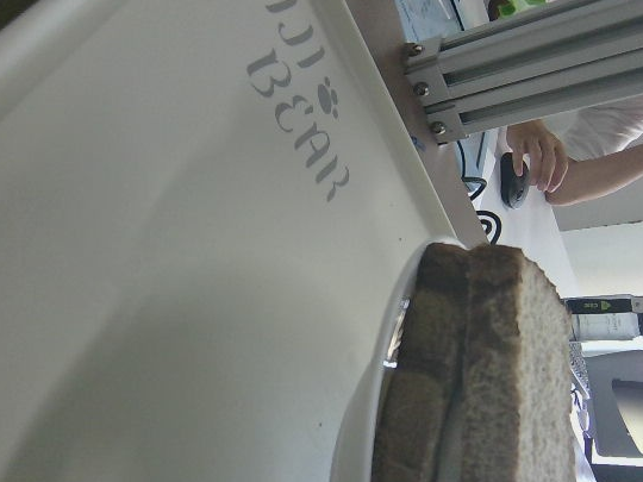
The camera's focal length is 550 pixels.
depth difference (the spot at (604, 305) farther than the spot at (492, 250)): 26 inches
